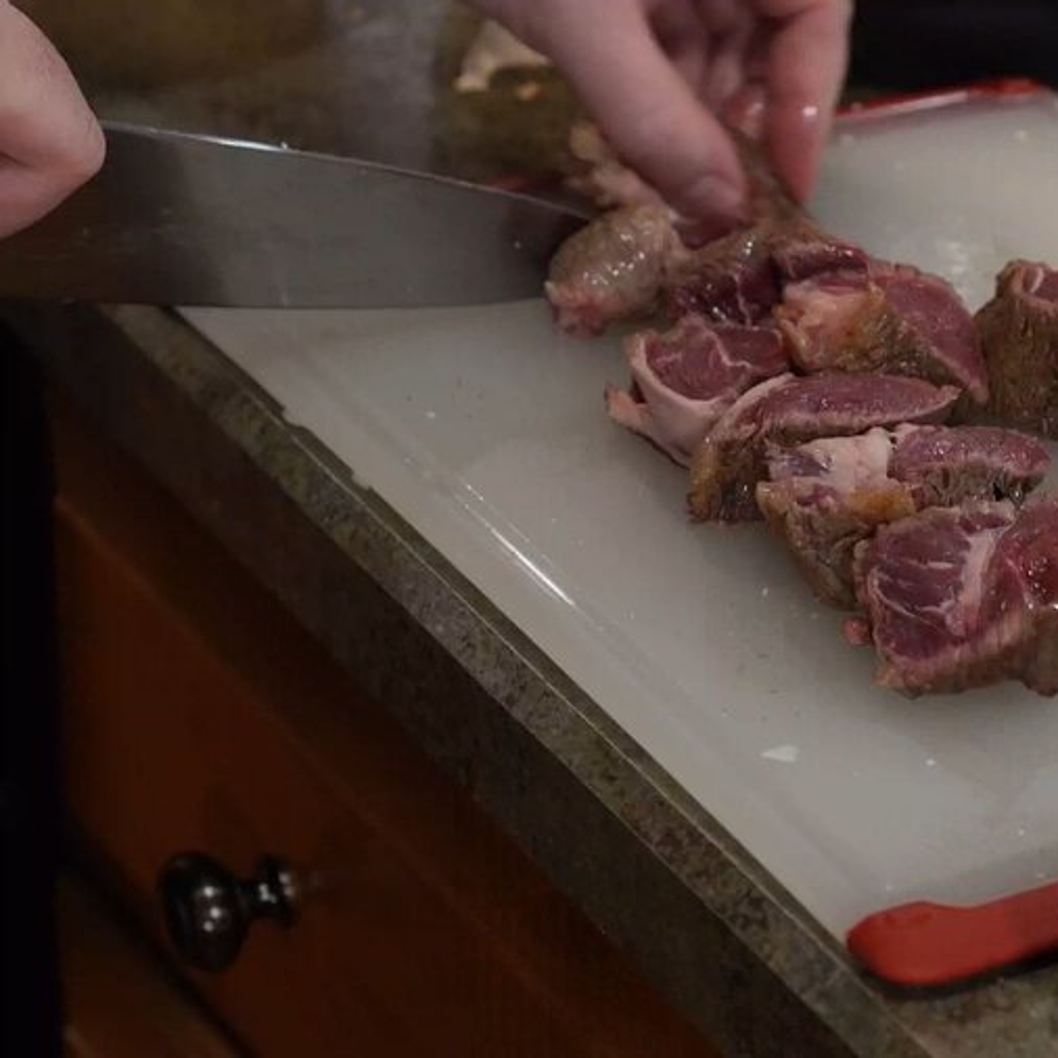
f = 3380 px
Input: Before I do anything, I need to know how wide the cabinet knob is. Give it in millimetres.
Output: 30 mm
